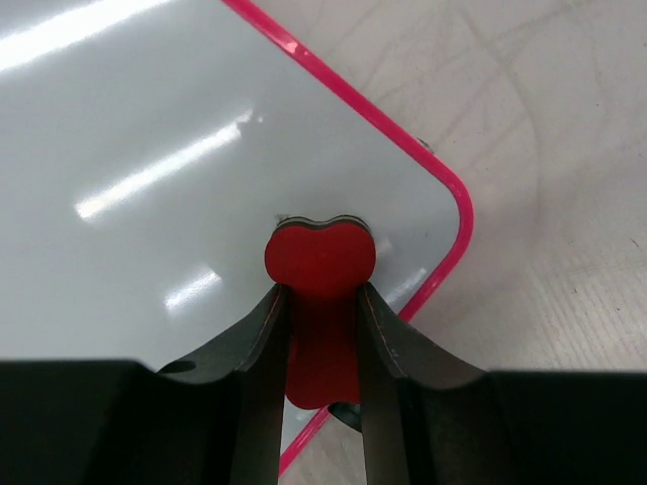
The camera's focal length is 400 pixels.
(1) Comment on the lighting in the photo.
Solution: Bright overhead light leaves streaky white reflections on the glossy board, while the gripper is very dark.
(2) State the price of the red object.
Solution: The photo can't show what it costs, so I can't tell.
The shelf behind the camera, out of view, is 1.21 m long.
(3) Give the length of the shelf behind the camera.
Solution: 1.21 m
(4) Give me the direct distance from the red eraser near x=320, y=258 to the spot at pixel x=612, y=46. (in meters) Tell me briefly.
Solution: Looks like 0.166 metres.
(5) At what distance from the camera does the spot at pixel x=136, y=306 appear in meters? Tell me briefly.
Solution: 0.173 metres.
(6) What's the range from the camera to the red eraser near x=320, y=258 in meters? Tell me briefly.
Solution: Roughly 0.137 metres.
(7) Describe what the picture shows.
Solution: A dark gripper holds a red object with a rounded, lobed end over a glossy whiteboard with a pink rim, which lies on a pale surface.
